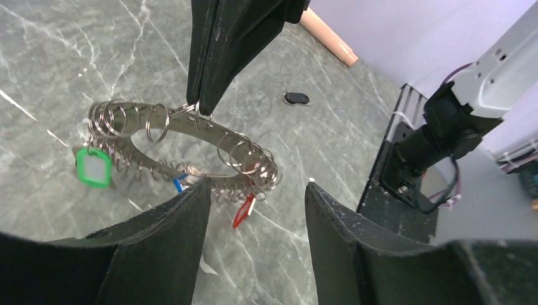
Q: Compared with the red key at <243, 212>, which side edge of the frame is the green key at <93, 168> farther from, right or left?
A: right
Q: Is the claim 'the red key at <243, 212> is nearer the camera than the black key at <295, 98>' true?
A: yes
Q: Is a leftward move in the image the correct choice for getting from the green key at <93, 168> to the red key at <243, 212>?
A: no
Q: Reading the camera's view from left to right, is the gripper reached after the black key at <295, 98>?
A: no
